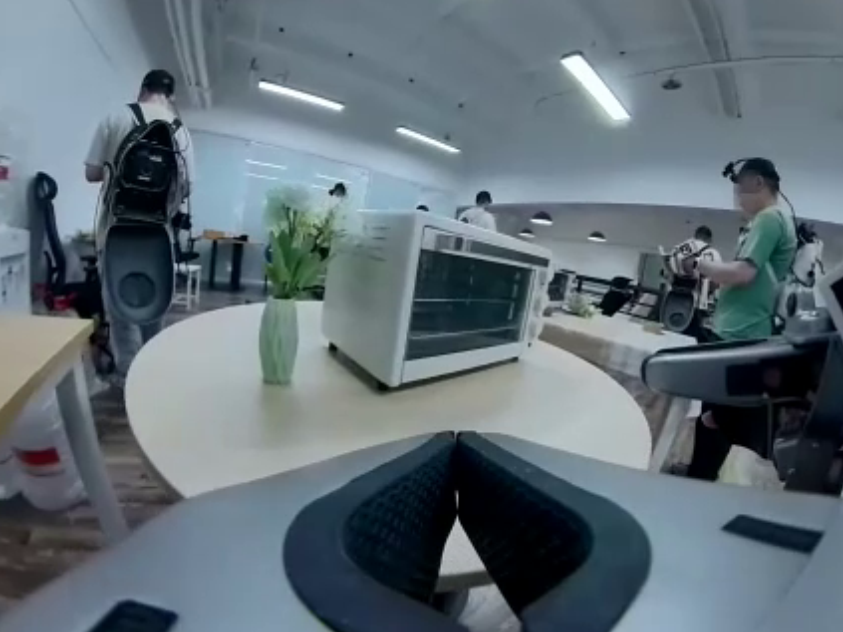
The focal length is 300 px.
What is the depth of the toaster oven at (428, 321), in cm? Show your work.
Real size ≈ 26.2 cm
Edges: (415, 383), (451, 219)
Size in pixels = √((451 - 415)² + (383 - 219)²) = 168 px
Distance from the camera = focal length · real size / size in pixels = 300 · 26.2 / 168 = 46.8 cm
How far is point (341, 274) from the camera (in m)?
0.537
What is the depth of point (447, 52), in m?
3.758
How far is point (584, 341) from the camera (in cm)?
117.9
